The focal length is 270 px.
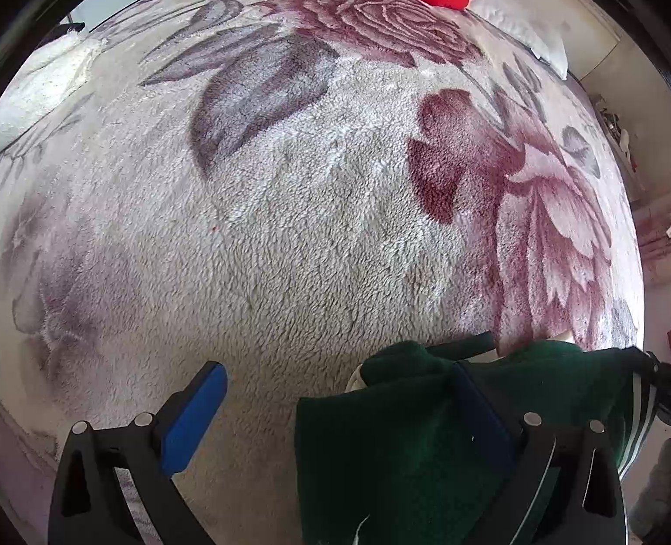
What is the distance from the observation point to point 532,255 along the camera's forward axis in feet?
0.68

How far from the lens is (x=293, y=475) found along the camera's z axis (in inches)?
5.04

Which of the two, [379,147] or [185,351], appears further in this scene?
[379,147]

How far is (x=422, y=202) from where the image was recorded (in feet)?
0.63

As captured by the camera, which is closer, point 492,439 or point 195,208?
point 492,439

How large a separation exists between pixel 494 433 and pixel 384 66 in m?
0.33

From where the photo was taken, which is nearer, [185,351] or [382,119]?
[185,351]

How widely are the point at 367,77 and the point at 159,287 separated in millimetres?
266

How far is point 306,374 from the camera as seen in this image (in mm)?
146

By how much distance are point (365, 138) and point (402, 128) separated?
0.04m

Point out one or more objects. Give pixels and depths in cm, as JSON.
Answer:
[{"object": "floral blanket", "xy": [292, 232], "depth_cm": 16.4}]

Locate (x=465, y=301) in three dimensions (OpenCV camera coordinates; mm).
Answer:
(95, 20, 178)

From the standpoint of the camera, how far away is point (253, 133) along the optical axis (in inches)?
6.94

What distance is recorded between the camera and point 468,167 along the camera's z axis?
0.22m

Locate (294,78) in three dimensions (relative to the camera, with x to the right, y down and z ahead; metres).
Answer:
(-0.039, -0.185, 0.202)

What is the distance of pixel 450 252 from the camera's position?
0.610 ft

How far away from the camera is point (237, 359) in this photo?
140 millimetres

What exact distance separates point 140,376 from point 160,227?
0.316ft
